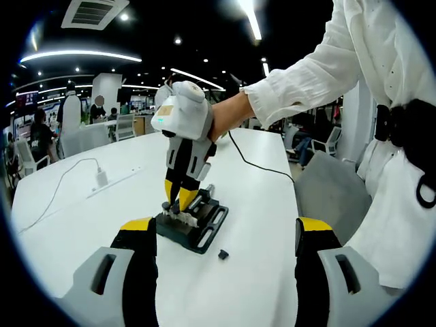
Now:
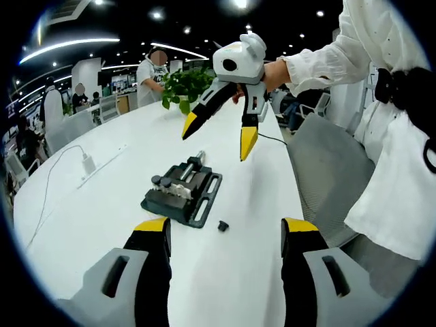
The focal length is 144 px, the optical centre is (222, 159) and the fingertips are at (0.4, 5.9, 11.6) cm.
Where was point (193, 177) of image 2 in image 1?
[200, 208]
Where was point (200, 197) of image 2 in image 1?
[205, 226]
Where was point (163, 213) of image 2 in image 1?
[169, 236]
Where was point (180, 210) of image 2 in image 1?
[185, 236]
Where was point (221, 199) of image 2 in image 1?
[224, 231]
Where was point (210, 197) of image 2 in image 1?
[215, 228]
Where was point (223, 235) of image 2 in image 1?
[224, 263]
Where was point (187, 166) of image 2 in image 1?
[196, 197]
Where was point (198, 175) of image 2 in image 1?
[206, 206]
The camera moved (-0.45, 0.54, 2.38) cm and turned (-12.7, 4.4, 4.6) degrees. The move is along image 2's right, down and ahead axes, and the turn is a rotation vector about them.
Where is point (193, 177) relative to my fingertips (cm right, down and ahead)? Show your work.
Match in image 1: (200, 208)
Lens distortion: small
Without the rotation = (200, 208) rotated by (12.7, -4.4, -4.6) degrees = (193, 177)
Shift in x = 193 - 193 = 0 px, too small to triangulate
Estimated depth ≈ 30.0 cm
Right of the camera ≈ -6.2 cm
Down from the camera ≈ 3.9 cm
From the fingertips = (right, down, depth) - fingertips = (-6.2, 3.9, 30.0) - (0.4, 5.9, 11.6) = (-6.6, -2.0, 18.4) cm
Between the fingers? no
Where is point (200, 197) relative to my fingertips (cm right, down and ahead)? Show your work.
Match in image 1: (205, 226)
Lens distortion: small
Without the rotation = (205, 226) rotated by (12.7, -4.4, -4.6) degrees = (199, 192)
Shift in y = 192 - 197 = -5 px, too small to triangulate
Estimated depth ≈ 27.3 cm
Right of the camera ≈ -4.2 cm
Down from the camera ≈ 7.5 cm
From the fingertips = (right, down, depth) - fingertips = (-4.2, 7.5, 27.3) - (0.4, 5.9, 11.6) = (-4.6, 1.6, 15.7) cm
Between the fingers? no
